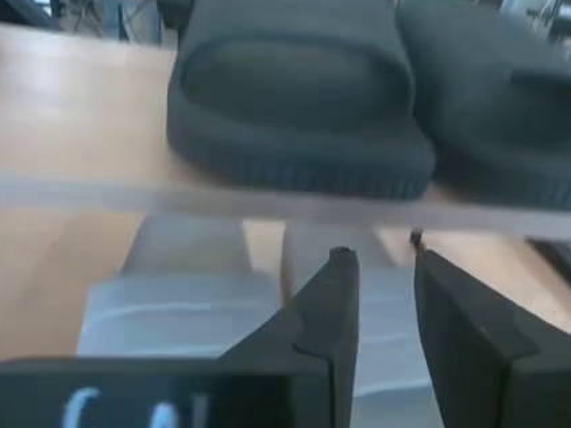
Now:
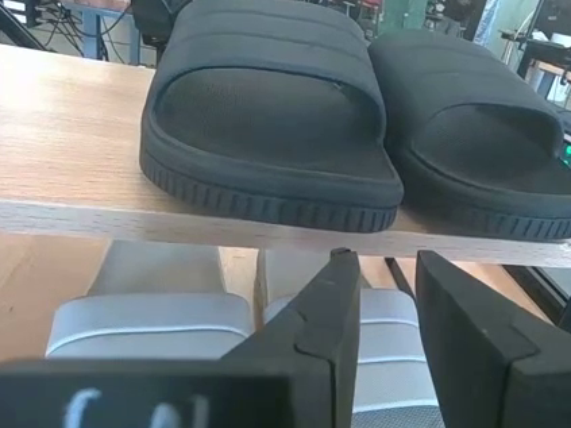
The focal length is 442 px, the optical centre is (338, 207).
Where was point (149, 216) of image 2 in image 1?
[179, 189]
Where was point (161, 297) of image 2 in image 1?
[191, 275]
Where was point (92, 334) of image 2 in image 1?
[124, 311]
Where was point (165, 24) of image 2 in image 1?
[186, 8]
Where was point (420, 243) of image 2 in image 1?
[452, 214]
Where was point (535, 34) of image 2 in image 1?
[561, 10]
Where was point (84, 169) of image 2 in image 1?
[114, 145]
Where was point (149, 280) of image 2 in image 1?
[178, 260]
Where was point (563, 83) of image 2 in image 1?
out of view
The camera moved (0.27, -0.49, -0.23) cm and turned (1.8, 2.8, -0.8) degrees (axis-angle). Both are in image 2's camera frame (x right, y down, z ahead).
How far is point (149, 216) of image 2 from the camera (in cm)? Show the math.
In image 1: (179, 189)
Lens distortion: small
With the camera's turn undone = (179, 189) rotated by (-1.8, -2.8, 0.8) degrees = (154, 200)
Disparity in y = 200 - 216 = -16 px
Pixels from centre = 200 - 207 = -7 px
Depth = (focal length · move down - pixels from centre · move ahead) / disparity = (442 · (-0.49) - (-7) · (-0.23)) / (-16) = (-216.58 - 1.61) / (-16) = -218.19 / (-16) = 13.6 cm
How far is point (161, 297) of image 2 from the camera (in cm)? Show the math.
In image 1: (191, 275)
Lens distortion: small
With the camera's turn undone = (191, 275) rotated by (-1.8, -2.8, 0.8) degrees = (165, 288)
Disparity in y = 288 - 297 = -9 px, too small to triangulate
Depth ≈ 22.5 cm
